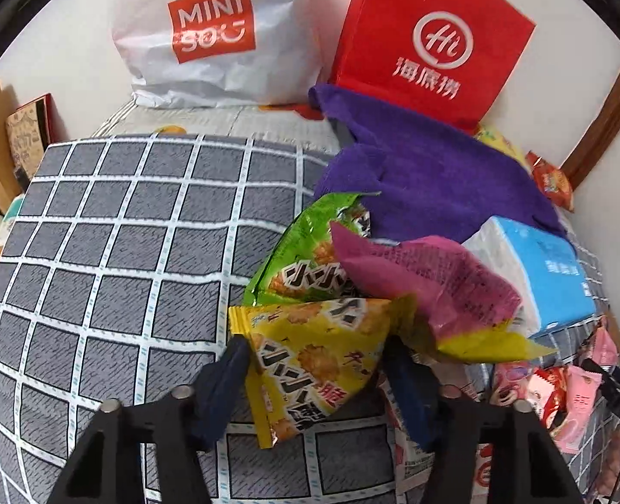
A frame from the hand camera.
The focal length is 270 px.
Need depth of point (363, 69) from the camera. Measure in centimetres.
27.3 centimetres

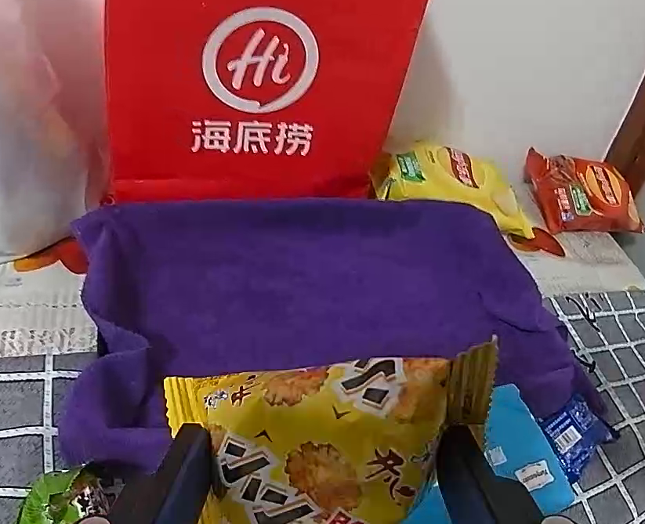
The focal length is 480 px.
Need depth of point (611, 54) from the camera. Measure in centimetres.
52.9 centimetres

